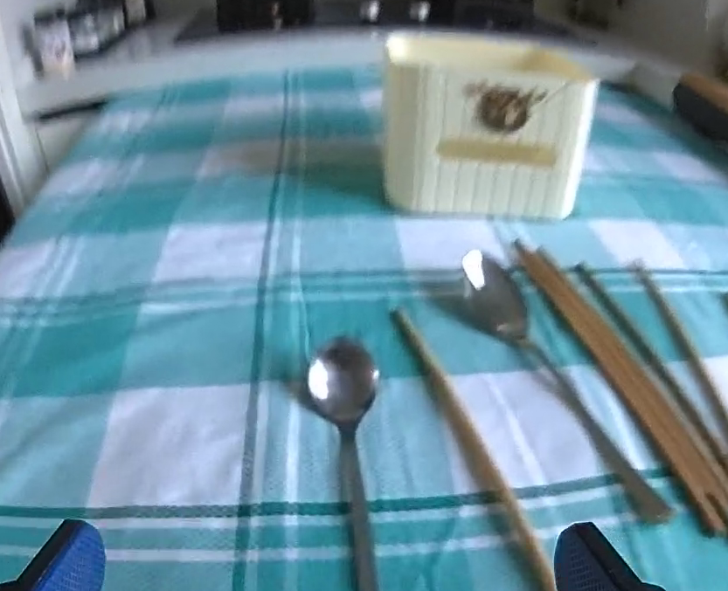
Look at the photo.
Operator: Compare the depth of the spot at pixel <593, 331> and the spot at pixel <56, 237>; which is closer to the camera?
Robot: spot at pixel <593, 331>
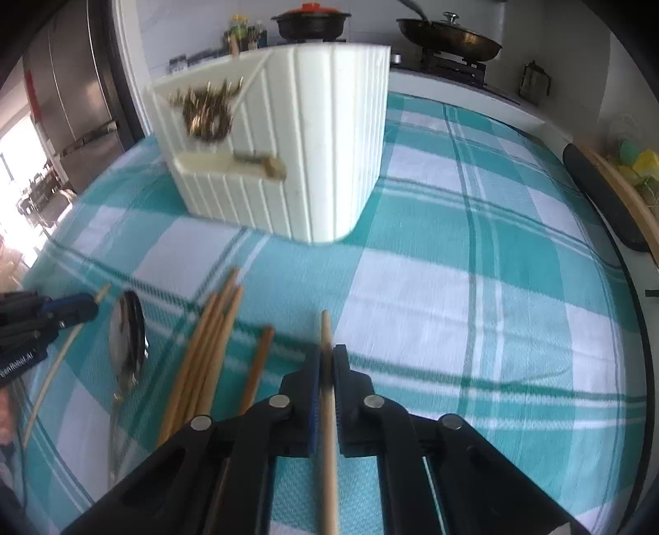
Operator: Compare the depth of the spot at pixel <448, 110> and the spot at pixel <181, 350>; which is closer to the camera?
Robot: spot at pixel <181, 350>
